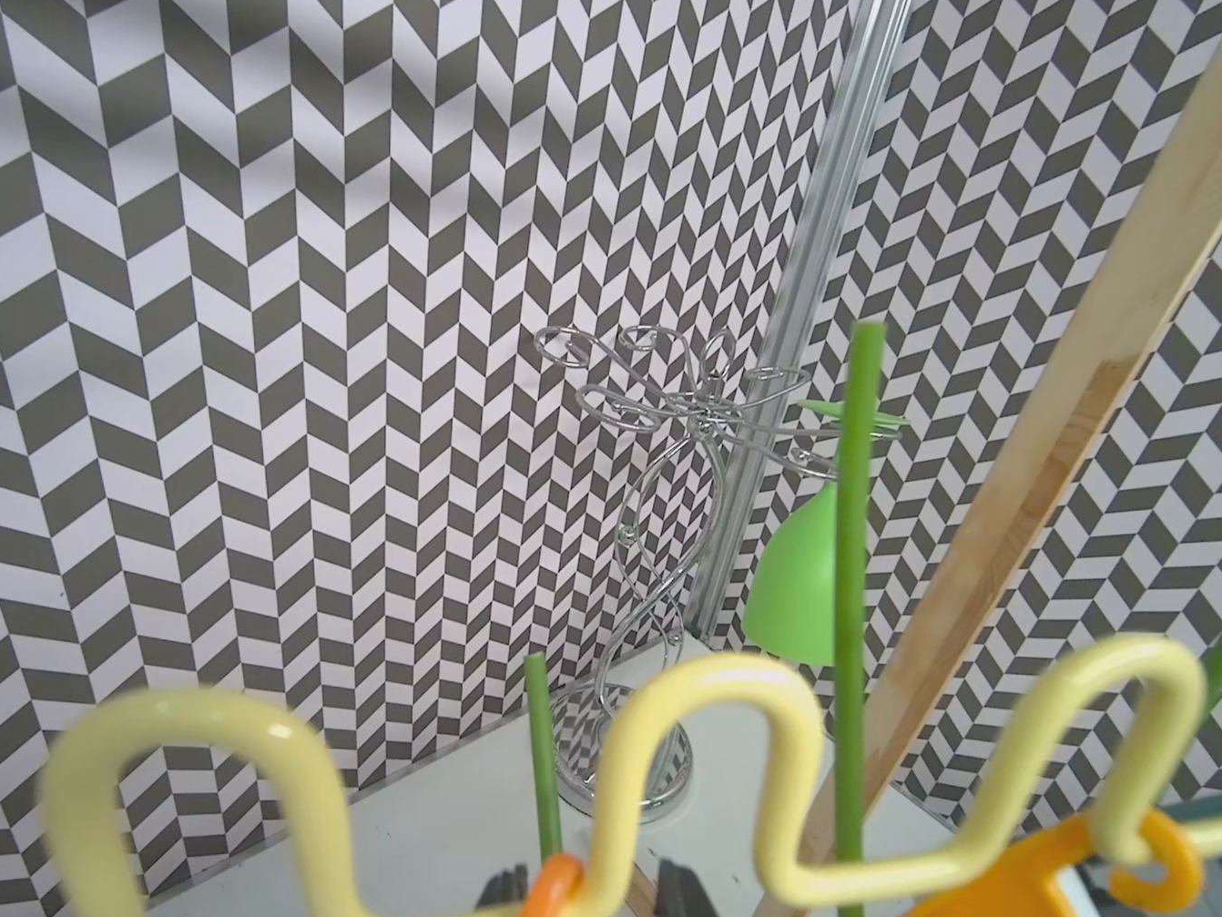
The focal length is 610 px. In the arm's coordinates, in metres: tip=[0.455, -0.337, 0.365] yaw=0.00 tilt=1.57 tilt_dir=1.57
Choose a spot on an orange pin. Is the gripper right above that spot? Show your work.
Orange pin: at (539, 906)
Where the gripper would land: (560, 884)
Gap right in the image ≈ -0.005 m
Gap up in the image ≈ -0.013 m
Image right, in the arm's axes = (cos(yaw), sin(yaw)) = (cos(0.00), sin(0.00)) = (1.000, 0.000)
Image up, in the arm's axes = (-sin(yaw), cos(yaw)) = (0.000, 1.000)
Move = gap right × image right + gap up × image up = -0.005 × (1.000, 0.000) + (-0.013) × (0.000, 1.000) = (-0.005, -0.013) m
New position = tip + move = (0.455, -0.337) + (-0.005, -0.013) = (0.450, -0.350) m
Distance to move = √((-0.005)² + (-0.013)²) = 0.014 m
Lined up (within 0.02 m)? 0.014 < 0.02, so yes
